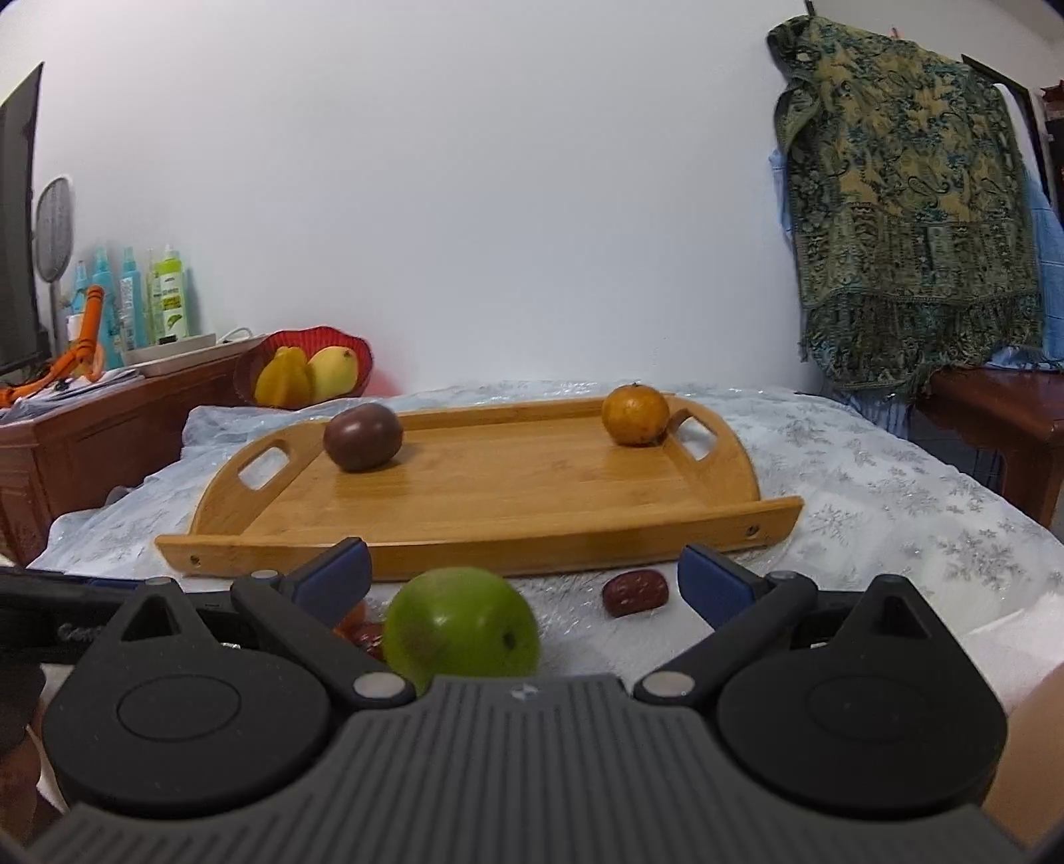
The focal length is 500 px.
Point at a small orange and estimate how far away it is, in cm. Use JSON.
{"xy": [636, 414], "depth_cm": 37.6}
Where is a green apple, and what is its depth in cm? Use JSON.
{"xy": [461, 629], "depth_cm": 15.5}
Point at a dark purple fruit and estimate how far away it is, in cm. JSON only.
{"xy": [363, 436], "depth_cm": 37.1}
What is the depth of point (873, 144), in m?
0.546
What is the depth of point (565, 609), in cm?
22.2
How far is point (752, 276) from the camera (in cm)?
73.3
